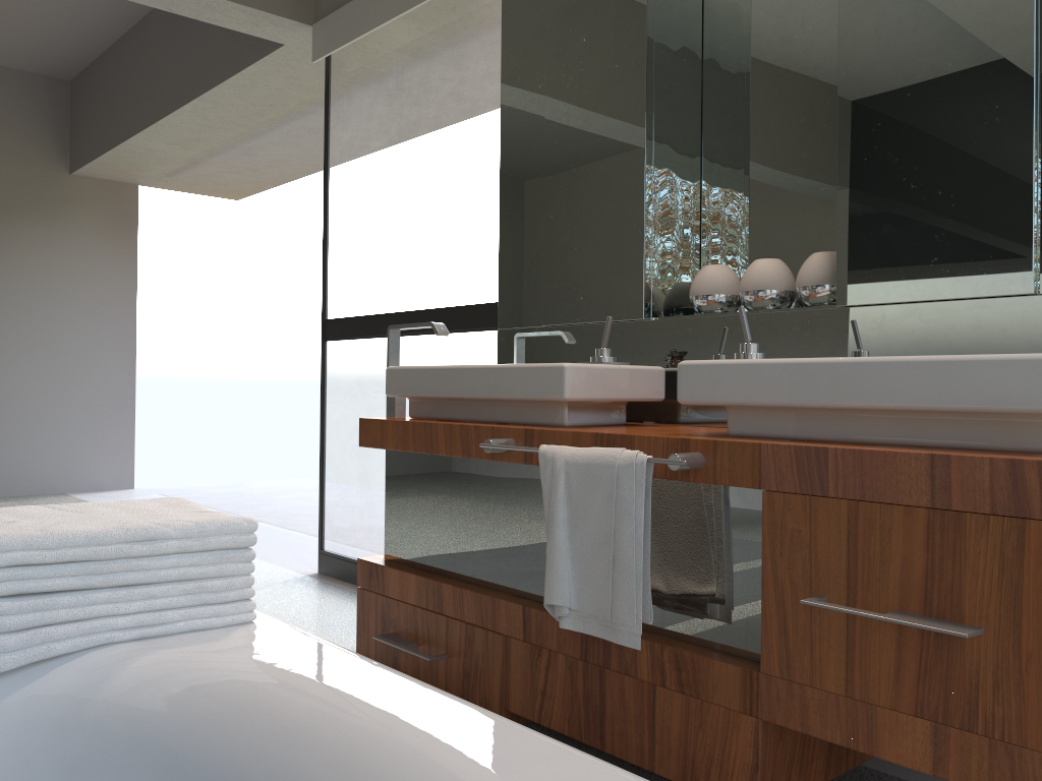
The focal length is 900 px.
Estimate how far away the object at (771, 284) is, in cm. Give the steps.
Endpoints: (739, 284), (795, 284)
Physical span: about 13.8 cm
Span in the image = 795 - 739 = 56 px
Depth = focal length * physical span / span in the image = 900 * 13.8 / 56 = 221.8 cm
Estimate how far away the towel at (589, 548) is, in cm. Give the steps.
Endpoints: (595, 448), (598, 637)
Physical span: about 37.2 cm
Span in the image = sqrt((598 - 595)^2 + (637 - 448)^2) = 189 px
Depth = focal length * physical span / span in the image = 900 * 37.2 / 189 = 177.1 cm
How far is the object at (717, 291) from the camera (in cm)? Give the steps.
Endpoints: (689, 288), (739, 288)
Physical span: about 12.8 cm
Span in the image = 739 - 689 = 50 px
Depth = focal length * physical span / span in the image = 900 * 12.8 / 50 = 230.4 cm
